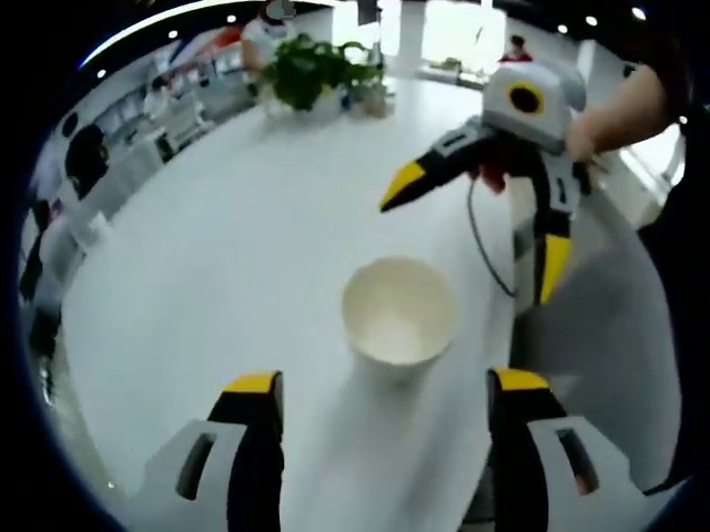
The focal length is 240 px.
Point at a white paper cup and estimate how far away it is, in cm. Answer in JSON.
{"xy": [397, 299], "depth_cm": 14.2}
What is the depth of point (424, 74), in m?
2.450
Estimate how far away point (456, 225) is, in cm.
34.6
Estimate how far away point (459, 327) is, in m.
0.250
